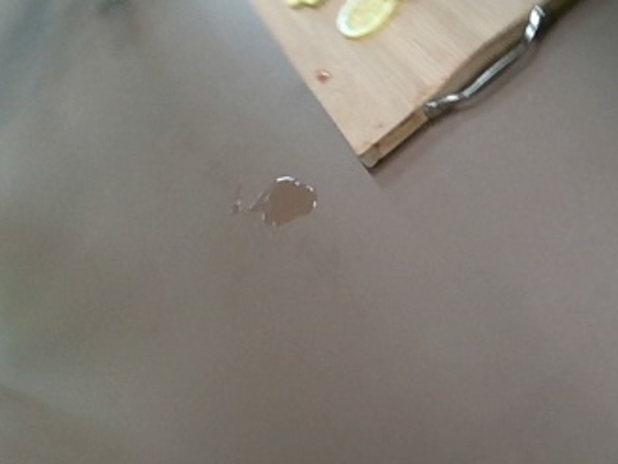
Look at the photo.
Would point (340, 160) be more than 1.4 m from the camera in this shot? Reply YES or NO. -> NO
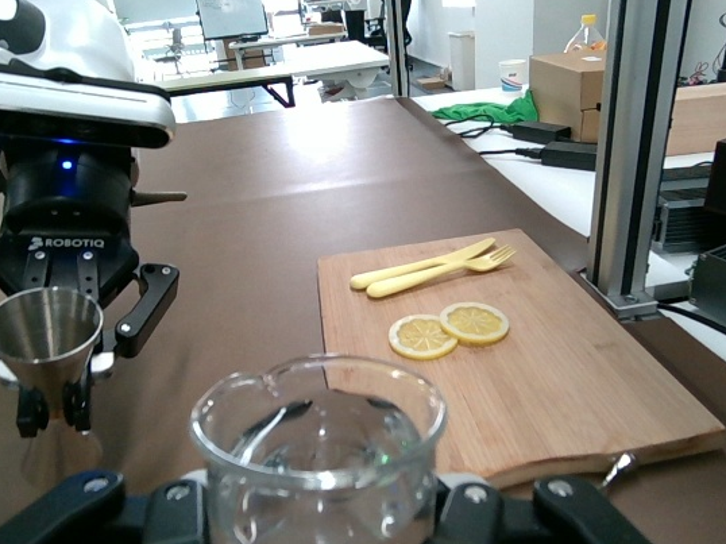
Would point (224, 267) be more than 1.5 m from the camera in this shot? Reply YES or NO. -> NO
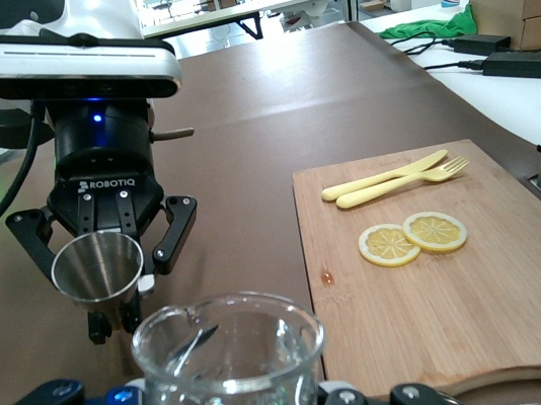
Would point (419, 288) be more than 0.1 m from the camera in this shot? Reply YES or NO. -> YES
